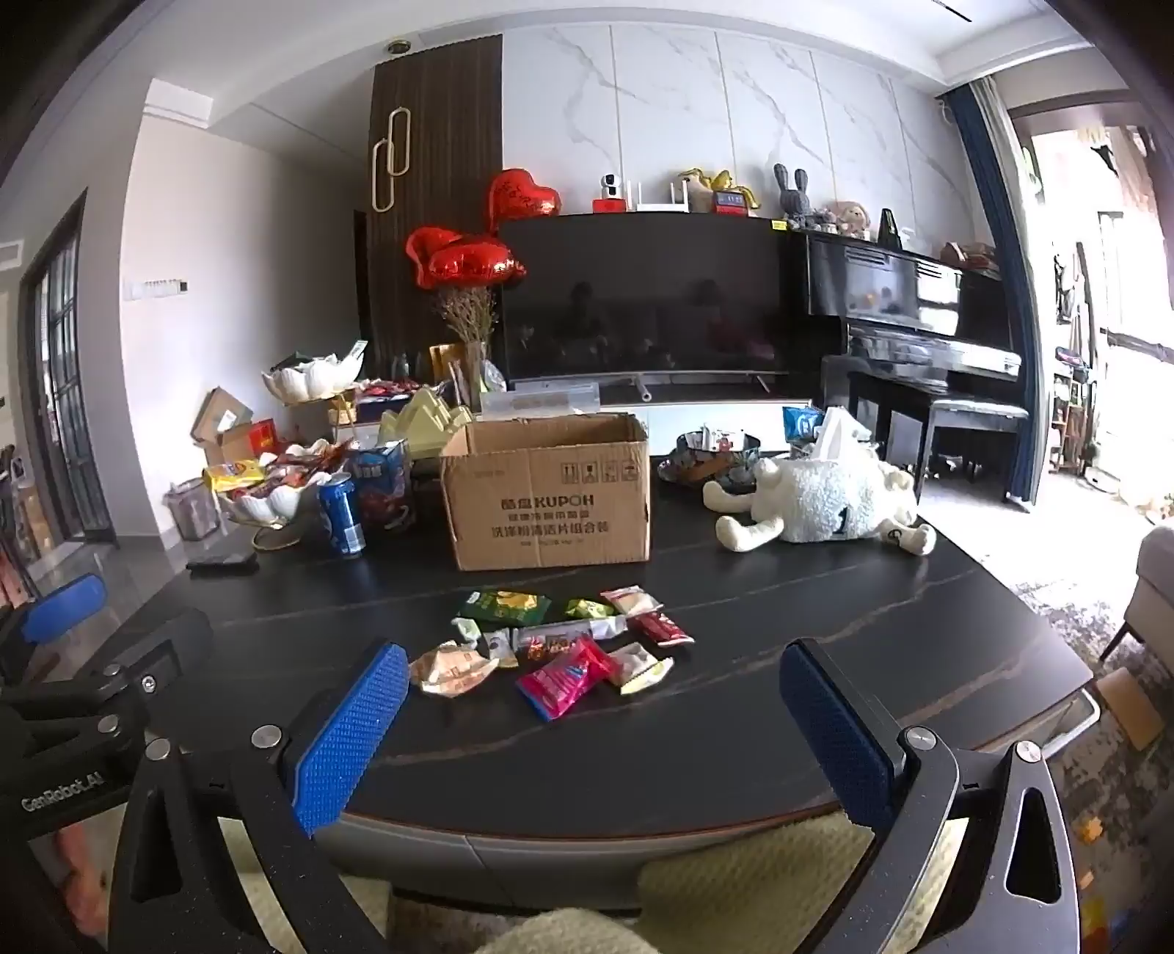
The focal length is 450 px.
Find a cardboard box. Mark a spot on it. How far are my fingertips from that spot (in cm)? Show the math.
Where the fingertips would meet: at (597, 629), depth ~ 12.9 cm
Cardboard box: at (551, 492), depth ~ 49.7 cm
Ahead = object depth - fingertip depth = 49.7 - 12.9 = 36.8 cm
Right of the fingertips ~ -4.8 cm
Down from the fingertips ~ -5.0 cm
Distance = sqrt(ahead**2 + right**2 + down**2) = sqrt(36.8**2 + (-4.8)**2 + (-5.0)**2) = 37.4 cm
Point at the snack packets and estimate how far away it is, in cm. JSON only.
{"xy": [566, 639], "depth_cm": 39.8}
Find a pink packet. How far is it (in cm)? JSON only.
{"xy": [566, 676], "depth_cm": 34.2}
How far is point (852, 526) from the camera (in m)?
0.533
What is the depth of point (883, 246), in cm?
146.1
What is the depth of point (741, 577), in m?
0.498
